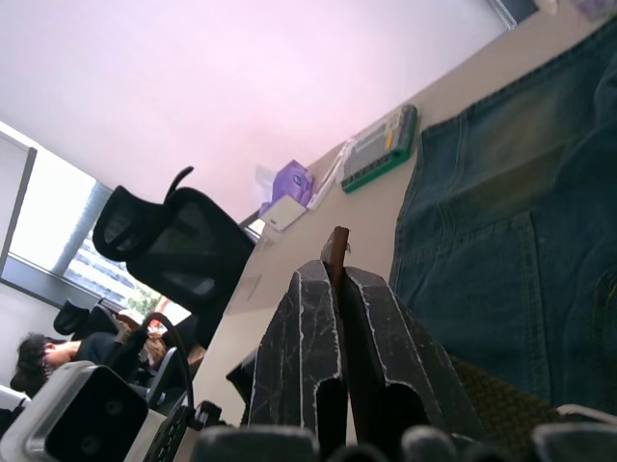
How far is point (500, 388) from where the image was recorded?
71 millimetres

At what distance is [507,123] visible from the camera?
41.5 cm

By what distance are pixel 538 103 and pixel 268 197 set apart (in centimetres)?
53.4

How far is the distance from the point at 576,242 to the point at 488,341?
97 millimetres

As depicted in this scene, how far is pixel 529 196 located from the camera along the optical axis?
1.091ft

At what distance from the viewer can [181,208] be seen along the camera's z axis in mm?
1086

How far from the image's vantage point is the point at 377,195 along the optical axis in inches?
22.63

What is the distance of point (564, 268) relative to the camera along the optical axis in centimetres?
27.0

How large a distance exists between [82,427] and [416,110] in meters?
0.619

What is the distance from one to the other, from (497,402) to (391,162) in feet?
1.749

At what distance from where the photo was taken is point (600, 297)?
0.238 meters

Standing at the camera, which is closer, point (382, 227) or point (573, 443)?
point (573, 443)

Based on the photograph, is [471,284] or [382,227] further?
[382,227]

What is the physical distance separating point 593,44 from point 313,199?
494mm

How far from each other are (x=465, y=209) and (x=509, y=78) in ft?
0.663

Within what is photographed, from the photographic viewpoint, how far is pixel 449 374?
0.063 meters

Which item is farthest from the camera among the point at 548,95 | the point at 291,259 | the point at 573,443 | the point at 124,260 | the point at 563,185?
the point at 124,260

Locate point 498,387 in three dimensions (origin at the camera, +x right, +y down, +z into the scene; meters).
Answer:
(0.036, 0.029, 0.071)

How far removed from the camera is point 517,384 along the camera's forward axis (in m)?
0.252

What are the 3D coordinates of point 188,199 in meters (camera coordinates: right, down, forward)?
(-0.340, -0.090, 1.056)

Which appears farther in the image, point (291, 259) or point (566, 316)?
point (291, 259)

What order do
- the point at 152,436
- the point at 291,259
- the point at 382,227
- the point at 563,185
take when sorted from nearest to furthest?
1. the point at 152,436
2. the point at 563,185
3. the point at 382,227
4. the point at 291,259

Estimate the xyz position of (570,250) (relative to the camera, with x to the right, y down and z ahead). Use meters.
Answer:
(0.190, 0.014, 0.274)
